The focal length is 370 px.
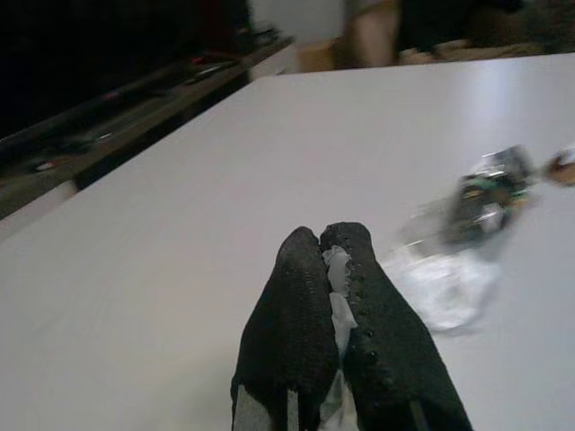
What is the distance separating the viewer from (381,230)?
321 mm

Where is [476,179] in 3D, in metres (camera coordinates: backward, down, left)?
(-0.312, -0.029, -0.160)

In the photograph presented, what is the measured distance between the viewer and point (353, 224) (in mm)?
99

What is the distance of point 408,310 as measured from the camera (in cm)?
6.7

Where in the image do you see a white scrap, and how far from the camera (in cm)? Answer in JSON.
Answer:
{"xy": [336, 287], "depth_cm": 7.1}

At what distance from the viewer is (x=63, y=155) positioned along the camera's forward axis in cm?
92.9

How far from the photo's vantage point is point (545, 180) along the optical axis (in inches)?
13.38

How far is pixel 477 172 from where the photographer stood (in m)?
0.34

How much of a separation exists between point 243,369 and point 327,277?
24 millimetres

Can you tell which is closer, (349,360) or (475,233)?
(349,360)

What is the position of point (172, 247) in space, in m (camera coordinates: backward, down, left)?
(-0.368, 0.034, 0.117)

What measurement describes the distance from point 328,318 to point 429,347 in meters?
0.02

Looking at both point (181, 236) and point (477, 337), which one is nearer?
point (477, 337)

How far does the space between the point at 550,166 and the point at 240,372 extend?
38.8 cm

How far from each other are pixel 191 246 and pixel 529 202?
0.31 metres

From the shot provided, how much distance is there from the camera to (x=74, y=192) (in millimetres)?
919

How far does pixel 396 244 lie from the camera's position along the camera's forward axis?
0.972 feet

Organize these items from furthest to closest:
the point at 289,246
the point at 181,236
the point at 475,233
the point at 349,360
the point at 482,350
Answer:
the point at 181,236
the point at 475,233
the point at 482,350
the point at 289,246
the point at 349,360
